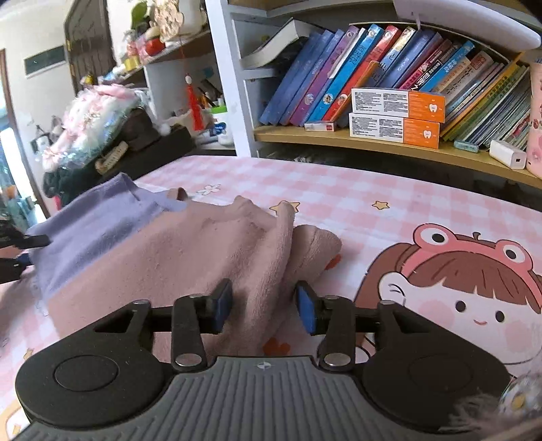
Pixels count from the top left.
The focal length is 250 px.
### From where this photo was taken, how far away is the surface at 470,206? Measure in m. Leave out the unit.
0.224

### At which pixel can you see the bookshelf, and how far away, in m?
373,142, 0.338 m

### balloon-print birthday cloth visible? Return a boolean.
False

